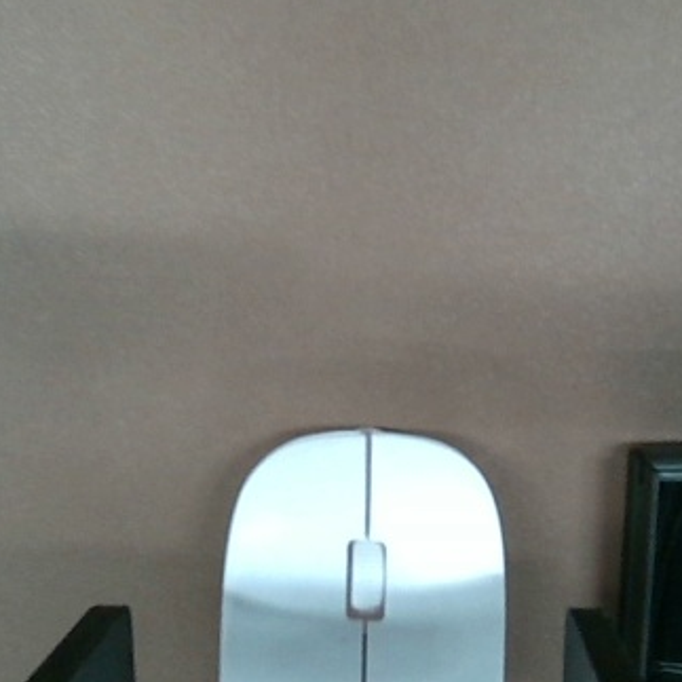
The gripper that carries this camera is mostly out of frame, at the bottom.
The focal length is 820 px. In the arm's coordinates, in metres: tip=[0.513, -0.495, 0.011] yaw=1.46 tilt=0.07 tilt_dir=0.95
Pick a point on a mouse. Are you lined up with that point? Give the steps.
Mouse: at (362, 632)
Going straight down, the gripper lands at: (348, 664)
Error right in the image ≈ 0.003 m
Error up in the image ≈ 0.010 m
Image right, in the arm's axes = (cos(yaw), sin(yaw)) = (cos(1.46), sin(1.46)) = (0.111, 0.994)
Image up, in the arm's axes = (-sin(yaw), cos(yaw)) = (-0.994, 0.111)
Move = error right × image right + error up × image up = 0.003 × (0.111, 0.994) + 0.010 × (-0.994, 0.111) = (-0.010, 0.004) m
Goal = tip + move = (0.513, -0.495) + (-0.010, 0.004) = (0.503, -0.491) m
Length of the move = √((-0.010)² + 0.004²) = 0.011 m
Lined up (within 0.02 m)? 0.011 < 0.02, so yes
